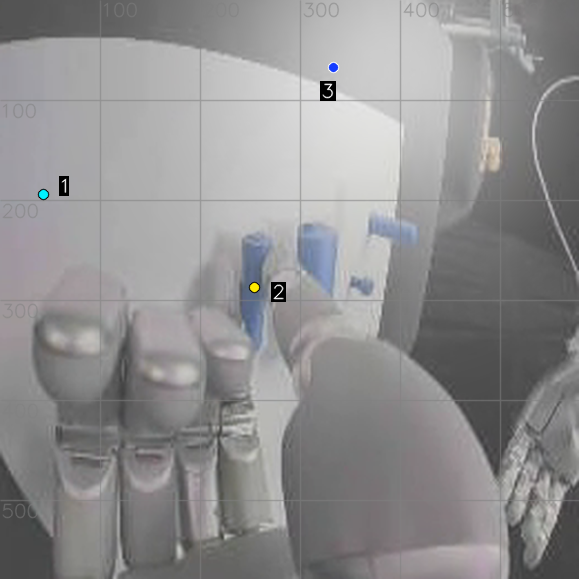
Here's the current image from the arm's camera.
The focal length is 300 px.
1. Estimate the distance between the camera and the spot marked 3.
0.186 m
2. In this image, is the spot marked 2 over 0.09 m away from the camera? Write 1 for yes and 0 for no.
1
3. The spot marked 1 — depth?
0.071 m
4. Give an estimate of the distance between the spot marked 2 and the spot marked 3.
0.138 m
